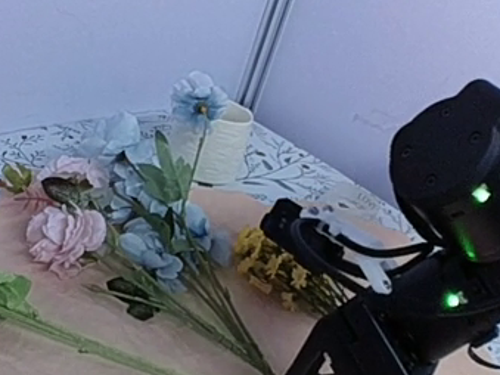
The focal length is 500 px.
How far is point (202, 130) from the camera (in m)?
0.53
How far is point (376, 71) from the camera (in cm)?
75.0
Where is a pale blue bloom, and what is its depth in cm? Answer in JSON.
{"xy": [198, 101], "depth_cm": 50.3}
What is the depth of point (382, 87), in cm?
75.1
